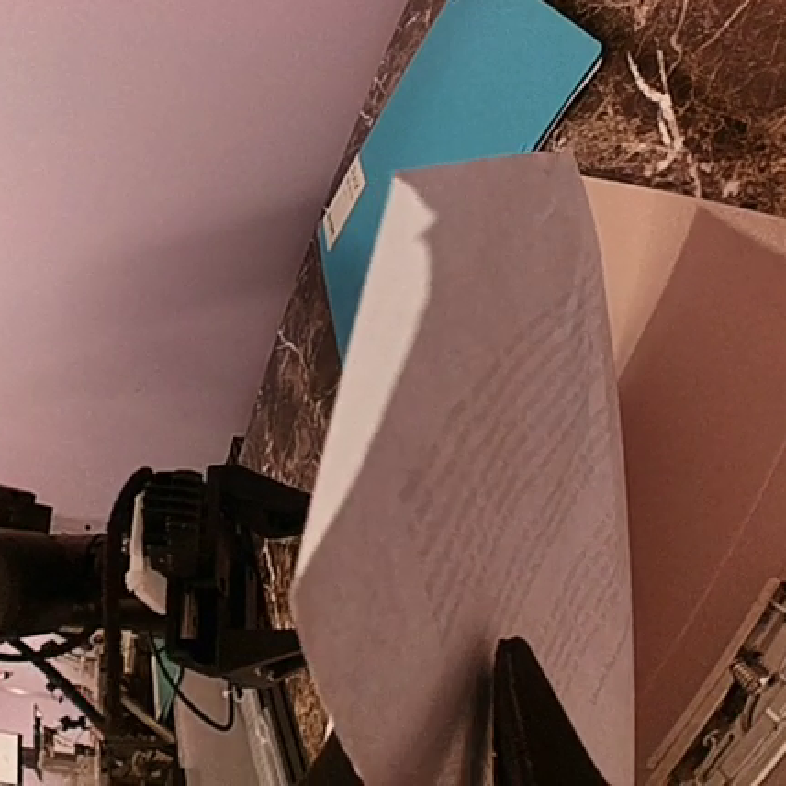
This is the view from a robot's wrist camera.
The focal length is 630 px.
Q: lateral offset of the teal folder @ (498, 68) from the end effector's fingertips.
2.9 cm right, roughly.

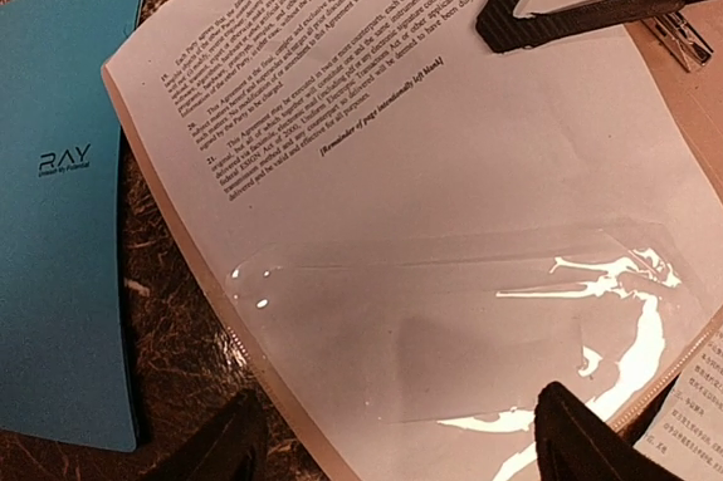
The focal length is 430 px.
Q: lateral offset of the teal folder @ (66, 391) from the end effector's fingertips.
17.0 cm left, roughly.

